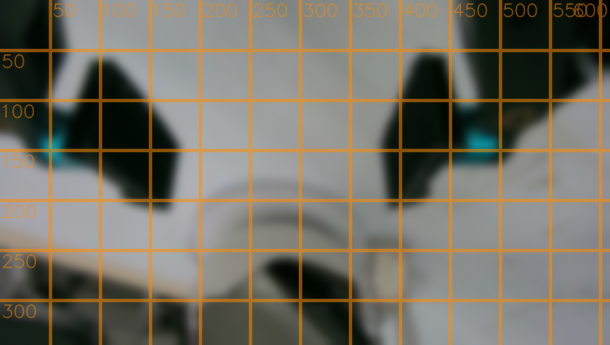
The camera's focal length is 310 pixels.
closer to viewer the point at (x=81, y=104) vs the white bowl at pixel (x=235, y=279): point at (x=81, y=104)
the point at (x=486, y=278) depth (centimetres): 34.7
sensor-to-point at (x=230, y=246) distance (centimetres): 22.3
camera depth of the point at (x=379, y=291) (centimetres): 31.6
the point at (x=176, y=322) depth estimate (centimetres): 174.5
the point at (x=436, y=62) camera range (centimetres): 8.1
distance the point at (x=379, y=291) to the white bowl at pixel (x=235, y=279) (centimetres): 17.6
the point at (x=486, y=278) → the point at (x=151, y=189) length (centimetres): 37.2
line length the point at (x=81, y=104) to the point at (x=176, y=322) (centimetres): 199.3
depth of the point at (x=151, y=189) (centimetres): 9.5
